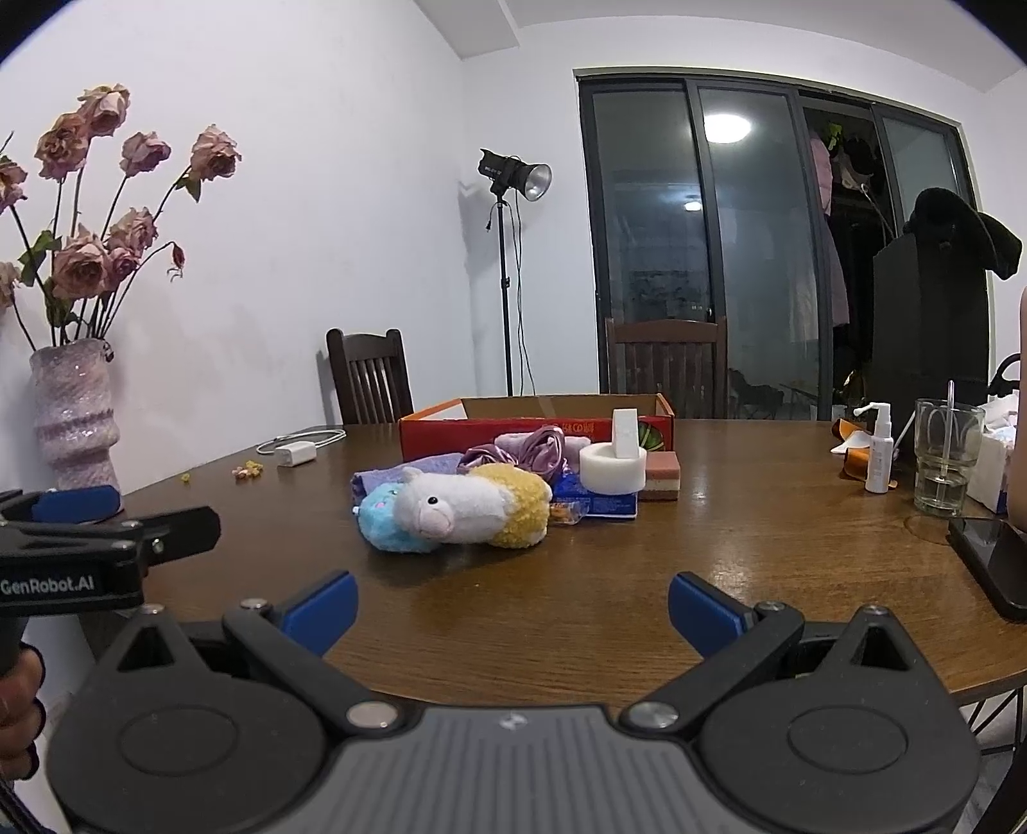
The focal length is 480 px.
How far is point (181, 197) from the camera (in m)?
0.616
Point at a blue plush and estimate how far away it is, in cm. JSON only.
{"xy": [376, 522], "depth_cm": 35.6}
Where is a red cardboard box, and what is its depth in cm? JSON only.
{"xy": [457, 424], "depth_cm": 55.3}
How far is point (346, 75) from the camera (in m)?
1.034
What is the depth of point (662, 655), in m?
0.222
